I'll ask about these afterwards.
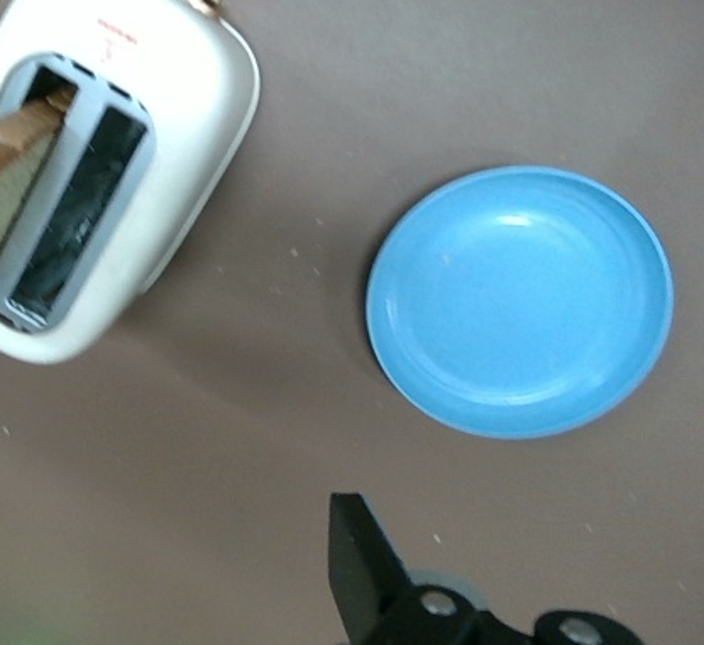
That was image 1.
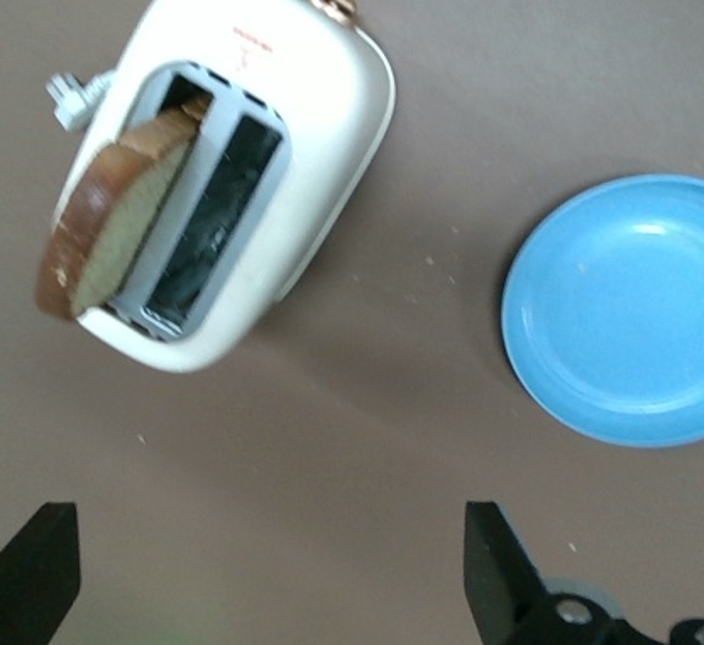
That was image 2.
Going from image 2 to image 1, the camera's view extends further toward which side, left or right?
Right
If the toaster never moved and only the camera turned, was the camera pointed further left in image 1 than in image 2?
No
